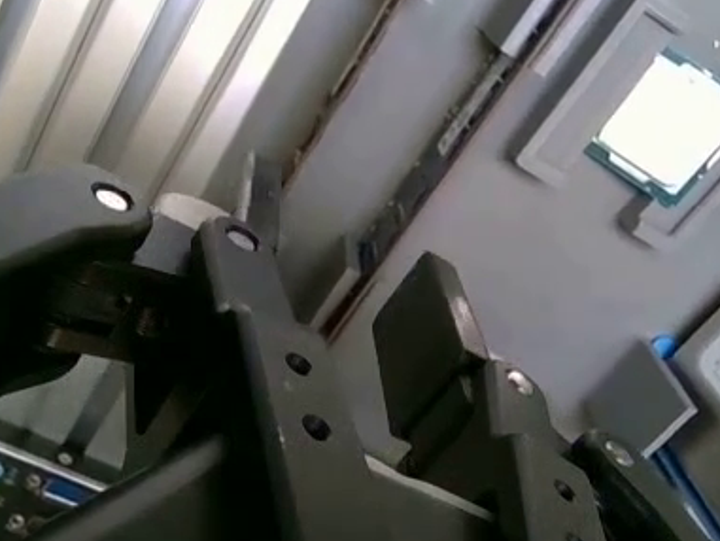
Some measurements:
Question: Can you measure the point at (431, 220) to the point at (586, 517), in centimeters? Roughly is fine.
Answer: 15 centimeters

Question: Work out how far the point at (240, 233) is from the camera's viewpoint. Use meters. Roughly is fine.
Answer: 0.12 meters

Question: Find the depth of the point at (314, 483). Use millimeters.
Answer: 72 millimeters

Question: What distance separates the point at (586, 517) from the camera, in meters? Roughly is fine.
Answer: 0.10 meters

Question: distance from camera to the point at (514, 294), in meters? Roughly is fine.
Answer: 0.26 meters

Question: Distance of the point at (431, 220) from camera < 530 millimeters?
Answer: yep

